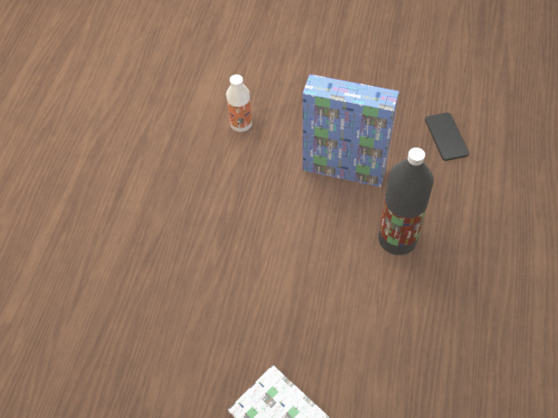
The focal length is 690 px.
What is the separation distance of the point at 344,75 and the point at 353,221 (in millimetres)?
461

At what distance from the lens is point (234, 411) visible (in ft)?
4.413

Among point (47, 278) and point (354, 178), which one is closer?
point (47, 278)

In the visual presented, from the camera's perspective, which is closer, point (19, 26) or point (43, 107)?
point (43, 107)

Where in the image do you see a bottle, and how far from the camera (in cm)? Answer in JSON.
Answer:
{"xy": [405, 204], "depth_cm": 137.1}

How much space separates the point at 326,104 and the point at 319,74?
0.420 m

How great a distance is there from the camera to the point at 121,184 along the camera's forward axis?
1668mm

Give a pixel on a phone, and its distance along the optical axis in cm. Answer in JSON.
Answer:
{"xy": [447, 136], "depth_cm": 171.0}

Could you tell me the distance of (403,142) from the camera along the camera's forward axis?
171.4 centimetres

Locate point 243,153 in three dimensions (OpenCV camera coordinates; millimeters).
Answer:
(-87, -137, 1709)

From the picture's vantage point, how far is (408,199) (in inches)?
53.34

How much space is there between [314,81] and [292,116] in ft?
1.022

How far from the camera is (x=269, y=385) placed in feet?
4.503

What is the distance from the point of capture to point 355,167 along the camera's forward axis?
1.607 m

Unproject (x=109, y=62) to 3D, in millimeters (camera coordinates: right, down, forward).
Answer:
(-468, -404, 1896)

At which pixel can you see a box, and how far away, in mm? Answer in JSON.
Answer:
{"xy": [347, 129], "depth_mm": 1503}

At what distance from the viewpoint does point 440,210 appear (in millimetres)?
1602

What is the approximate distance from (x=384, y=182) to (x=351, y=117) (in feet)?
0.806

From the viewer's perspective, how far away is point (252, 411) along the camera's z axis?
1344mm
